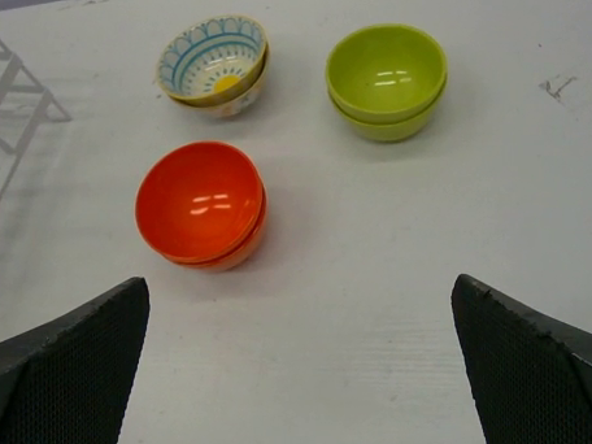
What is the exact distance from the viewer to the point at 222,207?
19.07 inches

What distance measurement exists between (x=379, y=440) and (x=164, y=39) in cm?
53.8

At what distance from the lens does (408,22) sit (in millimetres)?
578

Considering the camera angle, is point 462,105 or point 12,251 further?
point 12,251

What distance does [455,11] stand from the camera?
56.9cm

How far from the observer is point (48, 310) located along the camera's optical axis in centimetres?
51.7

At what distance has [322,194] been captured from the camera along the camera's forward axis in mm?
505

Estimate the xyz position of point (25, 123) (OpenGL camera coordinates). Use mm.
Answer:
(-344, 125, -649)

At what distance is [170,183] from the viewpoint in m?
0.47

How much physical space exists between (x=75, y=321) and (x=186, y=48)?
0.51 meters

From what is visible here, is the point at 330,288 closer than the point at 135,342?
No

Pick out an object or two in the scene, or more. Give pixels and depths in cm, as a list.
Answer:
- table (399,351): 42.1 cm
- orange bowl (200,205): 48.5 cm

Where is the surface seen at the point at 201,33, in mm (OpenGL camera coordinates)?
(-105, 211, -567)

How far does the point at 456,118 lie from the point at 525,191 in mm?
102

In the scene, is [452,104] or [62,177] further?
[62,177]

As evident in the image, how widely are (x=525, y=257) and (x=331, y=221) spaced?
17.4 cm

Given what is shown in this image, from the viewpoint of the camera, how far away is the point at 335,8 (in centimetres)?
61.4

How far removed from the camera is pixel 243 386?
0.44 metres
